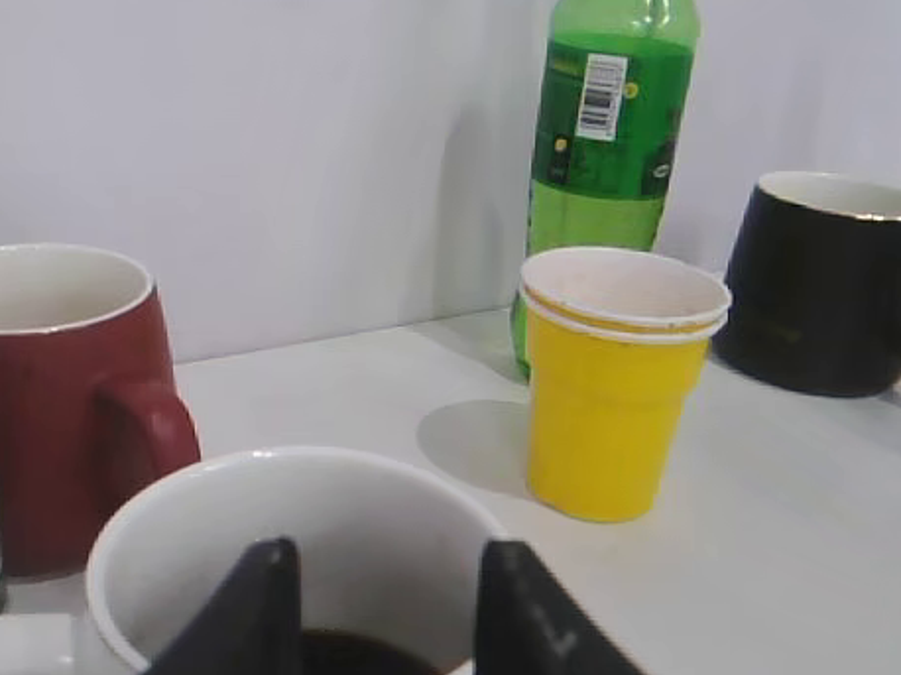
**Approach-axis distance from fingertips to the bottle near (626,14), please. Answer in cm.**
30.5 cm.

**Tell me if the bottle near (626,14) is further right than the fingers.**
Yes.

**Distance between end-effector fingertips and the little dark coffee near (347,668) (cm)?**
11.0 cm.

